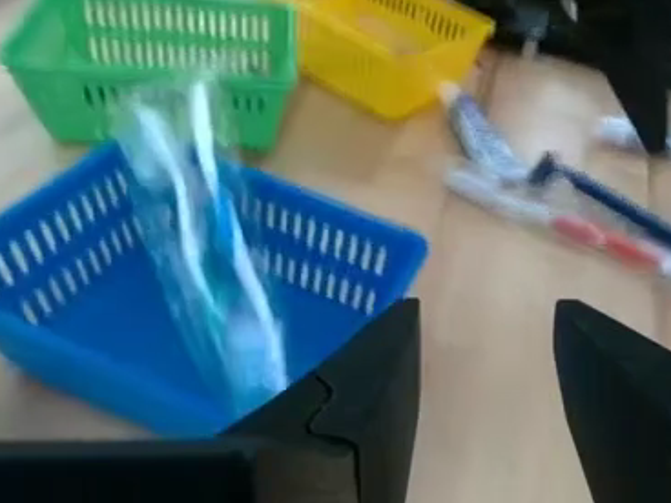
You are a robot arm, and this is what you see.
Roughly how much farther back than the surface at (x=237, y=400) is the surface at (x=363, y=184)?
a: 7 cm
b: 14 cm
b
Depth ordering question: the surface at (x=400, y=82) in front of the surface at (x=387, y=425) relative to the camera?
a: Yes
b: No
b
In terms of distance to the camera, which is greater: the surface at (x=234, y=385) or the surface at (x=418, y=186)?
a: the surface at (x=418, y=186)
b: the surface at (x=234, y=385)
a
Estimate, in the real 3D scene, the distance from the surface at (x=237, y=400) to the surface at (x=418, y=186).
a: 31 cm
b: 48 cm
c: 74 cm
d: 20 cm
d
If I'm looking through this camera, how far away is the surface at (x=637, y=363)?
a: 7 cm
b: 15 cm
a
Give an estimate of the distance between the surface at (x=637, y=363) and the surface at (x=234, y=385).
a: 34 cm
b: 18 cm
b
